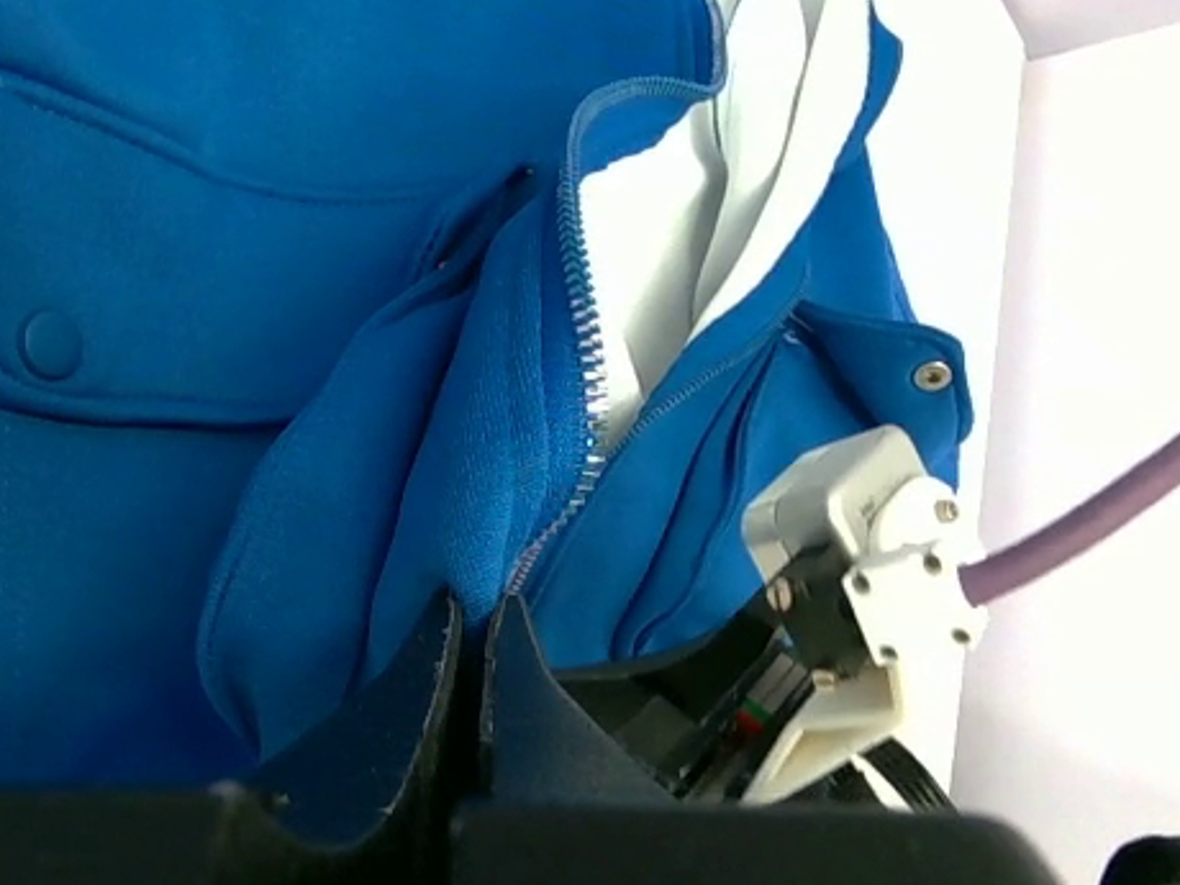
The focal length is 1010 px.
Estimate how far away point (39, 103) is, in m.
0.208
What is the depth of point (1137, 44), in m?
0.777
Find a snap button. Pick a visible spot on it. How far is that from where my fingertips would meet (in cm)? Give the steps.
Where the fingertips would meet: at (481, 610), depth ≈ 14.9 cm
Snap button: at (50, 345), depth ≈ 21.0 cm
Ahead = object depth − fingertip depth = 21.0 − 14.9 = 6.1 cm
Right of the fingertips ≈ -9.3 cm
Down from the fingertips ≈ -4.8 cm
Distance = √(ahead² + right² + down²) = √(6.1² + (-9.3)² + (-4.8)²) = 12.1 cm
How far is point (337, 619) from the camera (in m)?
0.158
